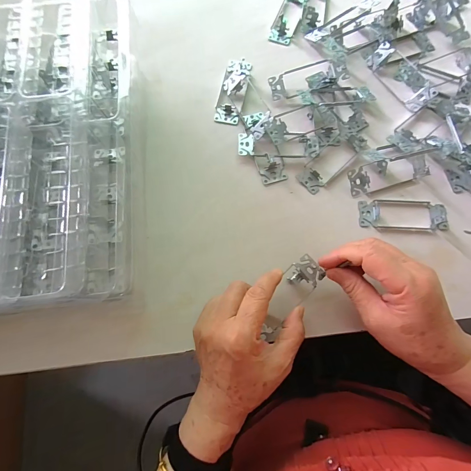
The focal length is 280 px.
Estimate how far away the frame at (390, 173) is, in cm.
35.7
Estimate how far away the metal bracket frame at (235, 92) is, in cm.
39.8
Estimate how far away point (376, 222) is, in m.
0.34
